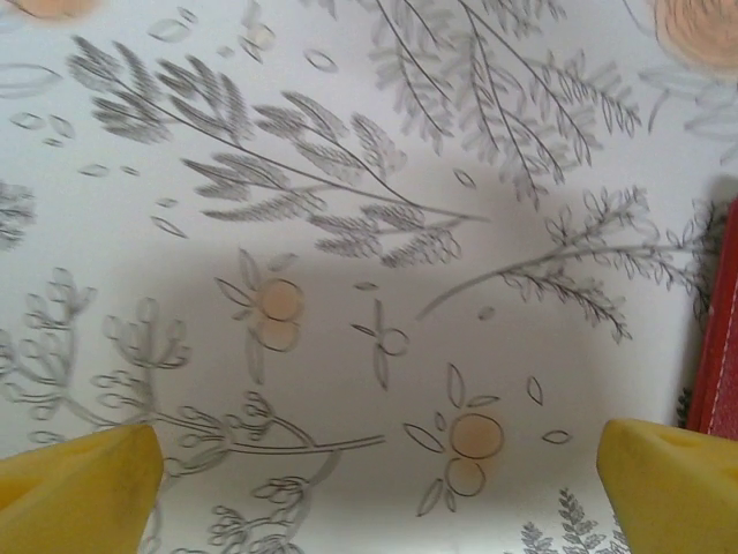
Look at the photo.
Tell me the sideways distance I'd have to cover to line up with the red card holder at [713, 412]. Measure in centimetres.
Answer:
right 8 centimetres
